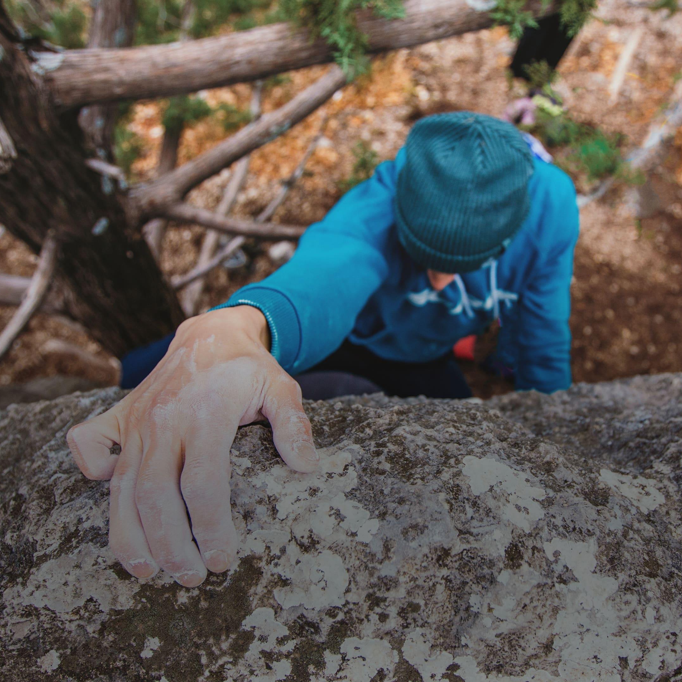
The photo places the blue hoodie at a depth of 77.3 centimeters.
